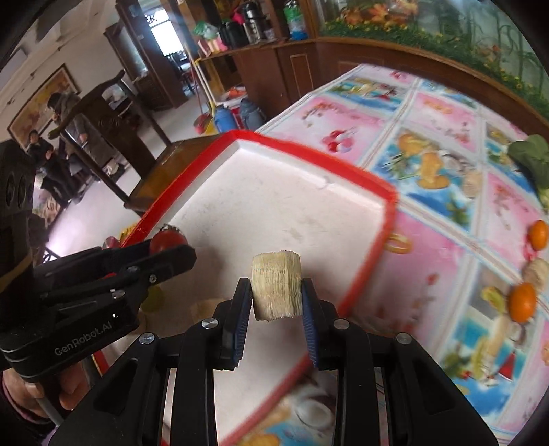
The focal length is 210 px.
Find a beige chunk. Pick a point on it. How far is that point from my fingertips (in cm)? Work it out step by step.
Where the fingertips would meet: at (274, 287), depth ~ 12.9 cm
Beige chunk: at (275, 271), depth ~ 10.9 cm
Forward = object depth - fingertip depth = 10.9 - 12.9 = -2.0 cm
Right of the fingertips ~ 0.0 cm
Down from the fingertips ~ -1.4 cm
Total distance = sqrt(forward**2 + right**2 + down**2) = sqrt((-2.0)**2 + 0.0**2 + (-1.4)**2) = 2.4 cm
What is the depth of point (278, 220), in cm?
18.6
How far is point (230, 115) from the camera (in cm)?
138.9
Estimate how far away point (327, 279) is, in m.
0.15
